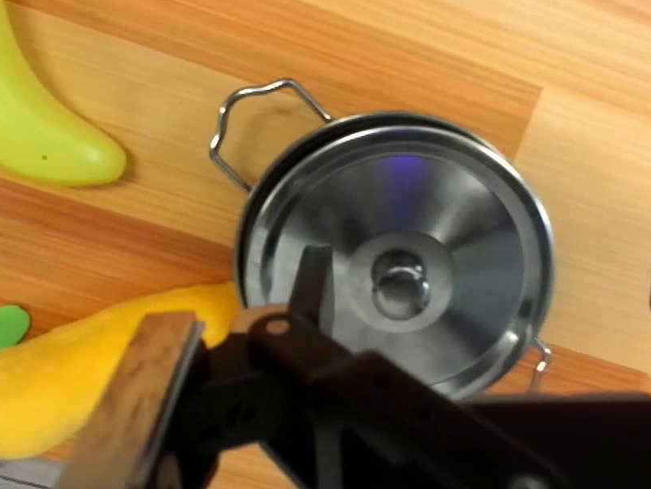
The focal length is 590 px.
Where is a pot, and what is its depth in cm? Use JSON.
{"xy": [393, 189], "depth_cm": 19.1}
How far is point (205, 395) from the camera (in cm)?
10.7
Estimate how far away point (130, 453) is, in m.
0.082
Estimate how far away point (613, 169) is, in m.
0.217
